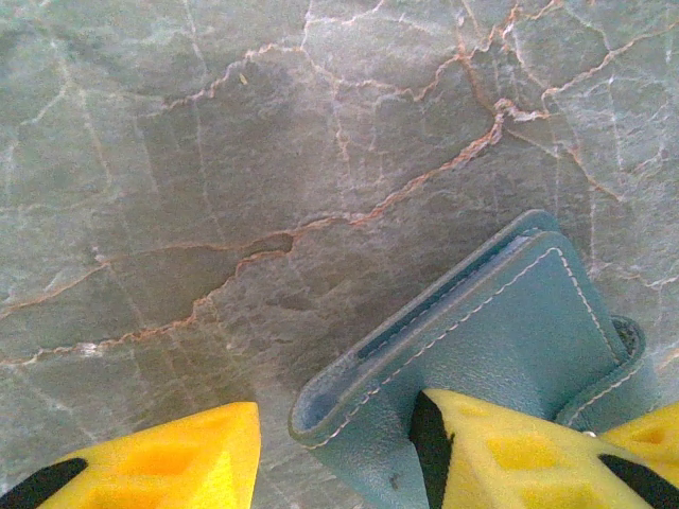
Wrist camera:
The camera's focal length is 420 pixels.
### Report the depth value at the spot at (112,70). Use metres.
0.071

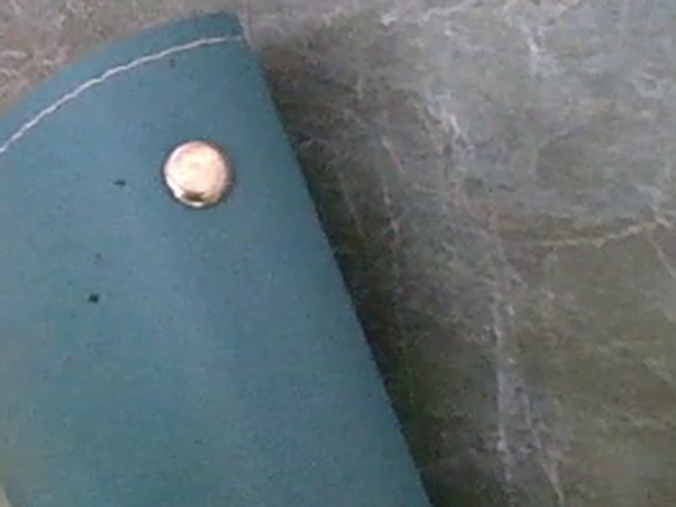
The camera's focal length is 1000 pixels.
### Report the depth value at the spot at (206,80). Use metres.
0.095

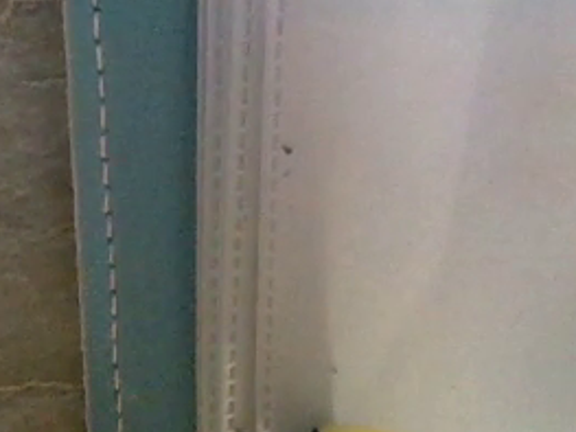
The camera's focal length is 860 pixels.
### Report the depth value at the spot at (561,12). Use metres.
0.088

